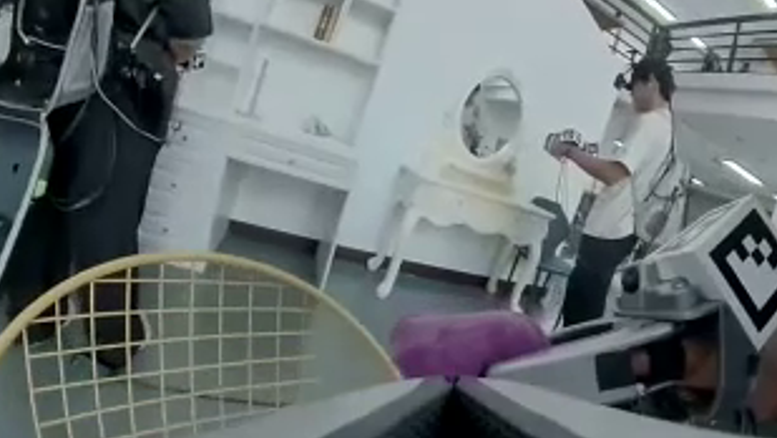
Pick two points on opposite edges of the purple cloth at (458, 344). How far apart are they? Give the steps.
True size ≈ 8.8 cm
Opposite edges: (393, 349), (546, 339)
Size in the image = √((546 − 393)² + (349 − 339)²) = 153 px
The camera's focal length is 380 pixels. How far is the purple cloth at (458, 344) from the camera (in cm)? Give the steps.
Distance = focal length × true size ÷ size in the image = 380 × 8.8 ÷ 153 = 21.9 cm
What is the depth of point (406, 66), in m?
2.19
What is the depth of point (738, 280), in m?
0.17
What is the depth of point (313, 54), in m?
2.02
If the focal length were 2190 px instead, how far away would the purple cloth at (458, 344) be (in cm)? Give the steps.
Distance = focal length × true size ÷ size in the image = 2190 × 8.8 ÷ 153 = 126.0 cm
